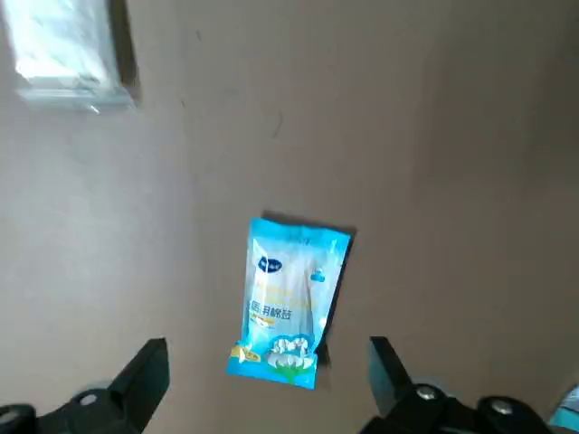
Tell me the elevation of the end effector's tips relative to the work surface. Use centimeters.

The drop is 19cm.

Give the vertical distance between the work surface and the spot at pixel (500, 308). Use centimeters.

Its height is 0cm.

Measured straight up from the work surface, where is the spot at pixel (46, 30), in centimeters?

It's 2cm up.

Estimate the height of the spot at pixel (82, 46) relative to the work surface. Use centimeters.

Its height is 2cm.

